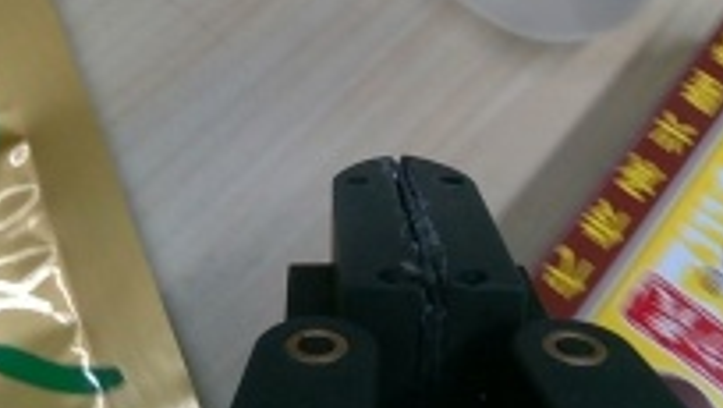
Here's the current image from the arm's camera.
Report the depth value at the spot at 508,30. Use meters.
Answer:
about 0.160m
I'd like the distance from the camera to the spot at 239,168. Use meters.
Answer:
about 0.152m
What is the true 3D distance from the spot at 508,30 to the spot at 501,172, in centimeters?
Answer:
about 3.0cm
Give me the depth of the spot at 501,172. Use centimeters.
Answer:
about 15.5cm
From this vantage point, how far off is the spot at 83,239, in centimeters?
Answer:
about 14.0cm
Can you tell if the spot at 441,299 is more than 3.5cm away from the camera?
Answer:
yep
